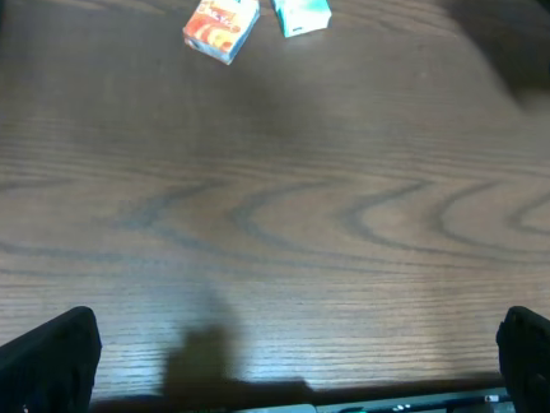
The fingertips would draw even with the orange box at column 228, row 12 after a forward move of 38cm.
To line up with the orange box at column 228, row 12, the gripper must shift left.
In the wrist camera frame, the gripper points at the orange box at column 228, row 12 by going up.
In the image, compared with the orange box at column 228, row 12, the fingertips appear lower.
